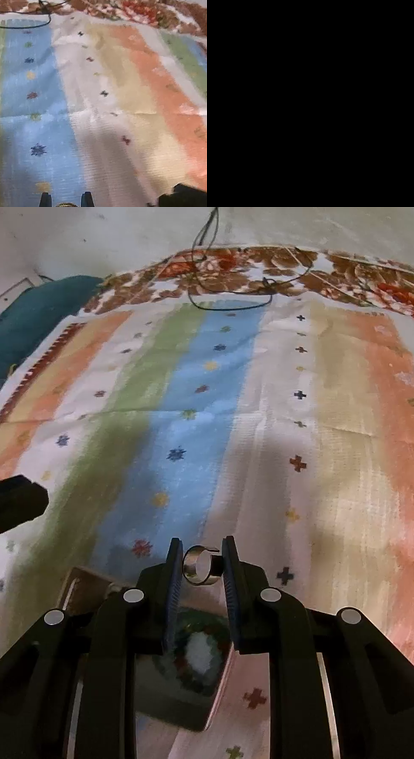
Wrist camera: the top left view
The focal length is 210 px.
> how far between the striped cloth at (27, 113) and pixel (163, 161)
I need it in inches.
Around 9.4 inches, point to point.
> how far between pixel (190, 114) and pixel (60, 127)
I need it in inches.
Around 11.4 inches, point to point.
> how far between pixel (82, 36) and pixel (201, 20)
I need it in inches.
Around 27.9 inches, point to point.
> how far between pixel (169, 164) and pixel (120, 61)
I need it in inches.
Around 11.1 inches, point to point.
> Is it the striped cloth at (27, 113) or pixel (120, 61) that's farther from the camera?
That would be pixel (120, 61).
